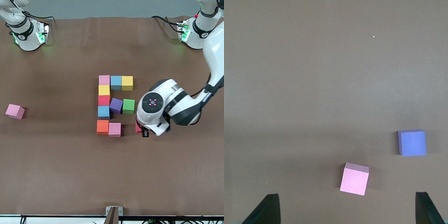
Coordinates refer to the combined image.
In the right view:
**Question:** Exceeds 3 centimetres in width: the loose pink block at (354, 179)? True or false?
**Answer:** True

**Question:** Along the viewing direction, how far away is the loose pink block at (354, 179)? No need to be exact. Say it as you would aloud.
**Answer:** Fifty-eight centimetres

